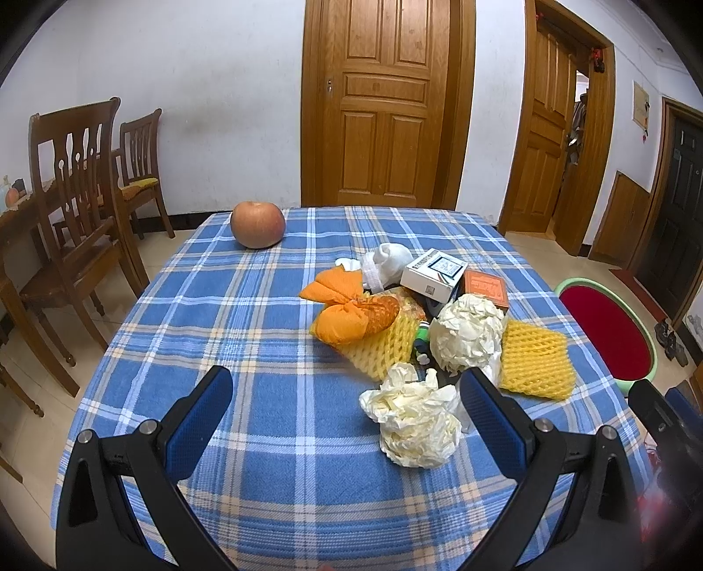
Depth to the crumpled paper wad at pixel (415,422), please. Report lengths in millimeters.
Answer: 136mm
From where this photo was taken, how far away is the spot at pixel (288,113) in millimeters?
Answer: 1255mm
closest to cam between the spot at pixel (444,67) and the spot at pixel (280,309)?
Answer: the spot at pixel (280,309)
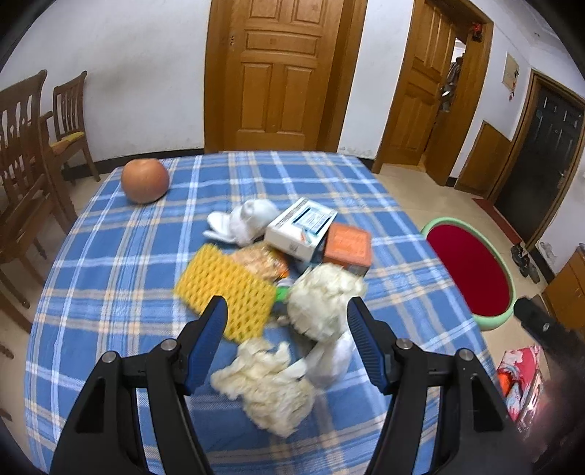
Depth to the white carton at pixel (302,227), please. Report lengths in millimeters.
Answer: 218mm
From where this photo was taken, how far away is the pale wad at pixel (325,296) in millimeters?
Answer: 138mm
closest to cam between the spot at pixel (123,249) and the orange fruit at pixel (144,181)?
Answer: the spot at pixel (123,249)
